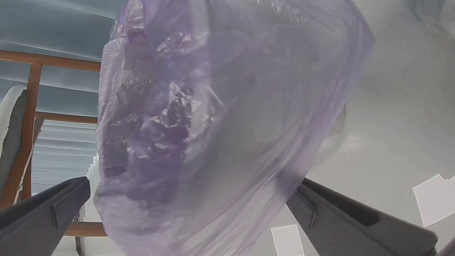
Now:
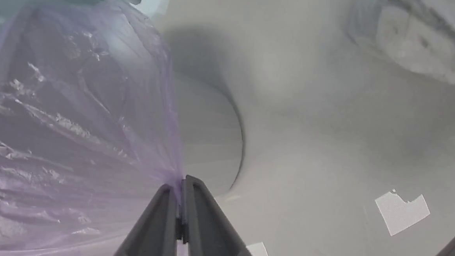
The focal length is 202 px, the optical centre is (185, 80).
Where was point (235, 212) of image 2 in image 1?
[313, 173]
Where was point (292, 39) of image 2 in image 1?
[365, 15]
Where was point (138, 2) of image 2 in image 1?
out of view
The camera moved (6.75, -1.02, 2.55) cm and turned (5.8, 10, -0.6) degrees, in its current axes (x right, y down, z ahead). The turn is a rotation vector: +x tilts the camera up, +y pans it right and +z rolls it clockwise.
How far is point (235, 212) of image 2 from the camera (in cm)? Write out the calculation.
Same point in image 1: (313, 173)
Lens distortion: too large to triangulate
Estimated depth ≈ 21.4 cm
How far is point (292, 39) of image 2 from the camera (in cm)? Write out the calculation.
Same point in image 1: (365, 15)
Lens distortion: too large to triangulate
Estimated depth ≈ 21.3 cm
